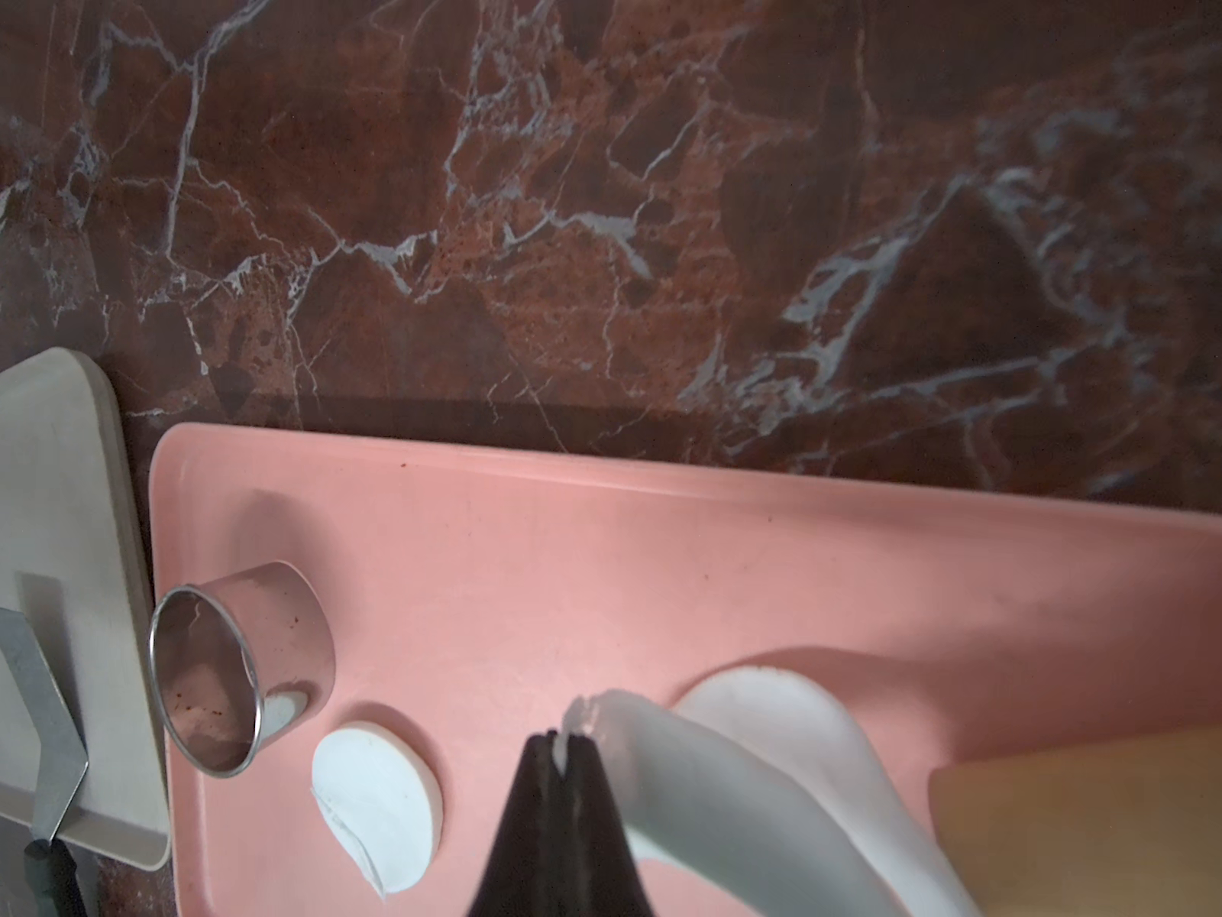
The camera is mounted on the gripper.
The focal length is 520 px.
width of the cup at (229, 616)? Don't use digits.
eight centimetres
camera to the round white dumpling wrapper at (376, 791) distance pls
Don't use digits.
twenty centimetres
camera to the cup at (229, 616) distance pls
Don't use digits.
nineteen centimetres
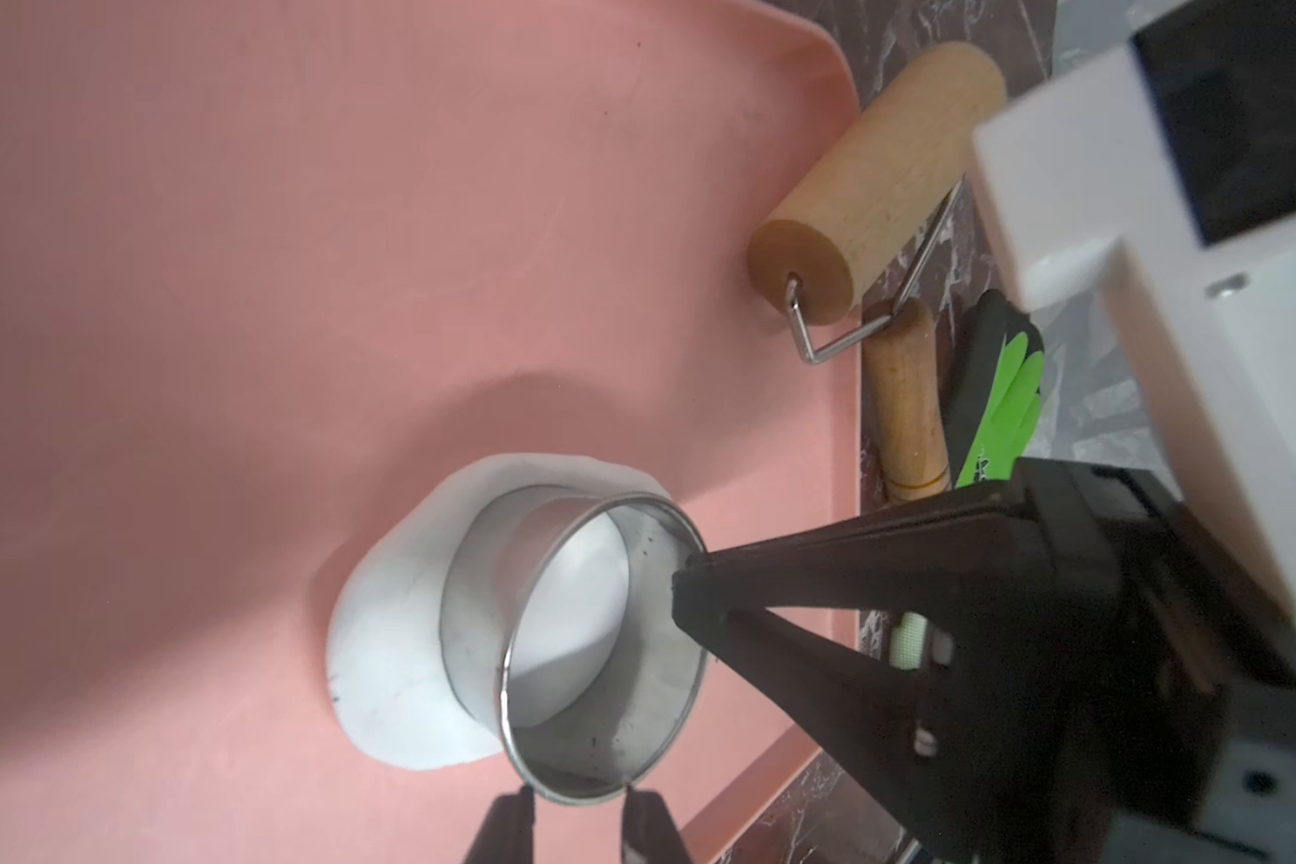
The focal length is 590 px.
width of the wooden roller at (873, 187)? Don't use digits.
four centimetres
camera to the wooden roller at (873, 187) distance pls
Don't use digits.
eighteen centimetres
camera to the pink tray at (199, 253) distance pls
Don't use digits.
eleven centimetres
